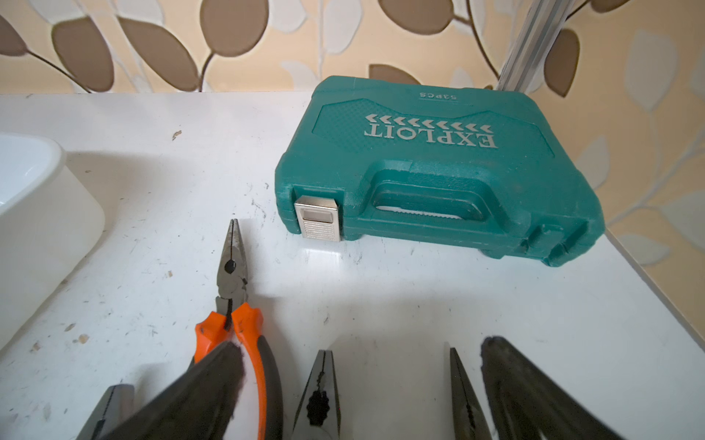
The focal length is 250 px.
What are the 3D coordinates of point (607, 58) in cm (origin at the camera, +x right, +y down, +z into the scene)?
(29.1, -17.0, 28.5)

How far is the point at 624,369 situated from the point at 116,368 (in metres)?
0.320

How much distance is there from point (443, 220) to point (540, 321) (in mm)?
95

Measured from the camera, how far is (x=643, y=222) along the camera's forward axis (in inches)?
9.98

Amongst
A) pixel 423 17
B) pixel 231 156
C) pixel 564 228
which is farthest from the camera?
pixel 423 17

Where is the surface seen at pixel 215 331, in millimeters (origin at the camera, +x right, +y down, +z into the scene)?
(-86, 66, 150)

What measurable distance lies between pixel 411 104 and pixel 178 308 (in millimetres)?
262

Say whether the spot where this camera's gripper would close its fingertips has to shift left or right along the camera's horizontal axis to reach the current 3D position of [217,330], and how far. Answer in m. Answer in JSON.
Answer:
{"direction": "left", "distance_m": 0.085}

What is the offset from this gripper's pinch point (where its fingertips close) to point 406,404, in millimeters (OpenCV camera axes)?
(29, 53, 50)

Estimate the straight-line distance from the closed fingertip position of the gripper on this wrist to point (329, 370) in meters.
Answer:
0.058

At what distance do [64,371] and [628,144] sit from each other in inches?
20.09

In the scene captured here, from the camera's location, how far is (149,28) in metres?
0.316

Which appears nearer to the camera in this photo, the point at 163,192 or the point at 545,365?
the point at 545,365

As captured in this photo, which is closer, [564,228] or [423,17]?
[564,228]

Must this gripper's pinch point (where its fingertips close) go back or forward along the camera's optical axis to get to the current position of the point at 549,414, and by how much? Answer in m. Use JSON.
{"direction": "back", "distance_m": 0.033}

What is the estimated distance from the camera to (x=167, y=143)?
29.7 cm

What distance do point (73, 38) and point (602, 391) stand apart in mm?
619

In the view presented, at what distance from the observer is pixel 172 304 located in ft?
0.578

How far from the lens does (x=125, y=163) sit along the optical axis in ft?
0.884

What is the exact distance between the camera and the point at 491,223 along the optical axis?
18.4 cm

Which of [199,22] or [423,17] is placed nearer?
[199,22]

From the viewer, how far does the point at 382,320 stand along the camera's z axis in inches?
6.84

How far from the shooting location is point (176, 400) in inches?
2.56

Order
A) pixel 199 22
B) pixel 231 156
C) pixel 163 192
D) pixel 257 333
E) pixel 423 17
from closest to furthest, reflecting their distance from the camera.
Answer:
pixel 257 333, pixel 163 192, pixel 231 156, pixel 199 22, pixel 423 17

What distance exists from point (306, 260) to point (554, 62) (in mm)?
429

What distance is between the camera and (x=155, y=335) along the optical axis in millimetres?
163

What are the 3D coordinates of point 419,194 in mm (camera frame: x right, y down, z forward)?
(53, -17, 207)
